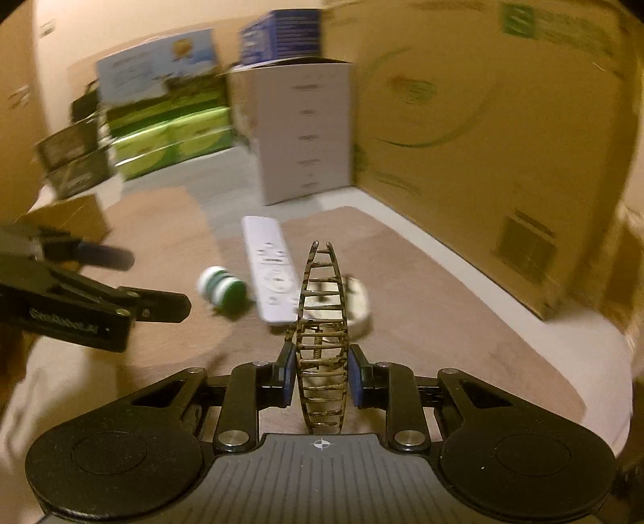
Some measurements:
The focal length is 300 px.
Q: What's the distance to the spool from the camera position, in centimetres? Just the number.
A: 22.8
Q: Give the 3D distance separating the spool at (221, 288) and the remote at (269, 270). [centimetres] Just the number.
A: 5.1
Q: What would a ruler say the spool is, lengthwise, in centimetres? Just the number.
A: 5.0
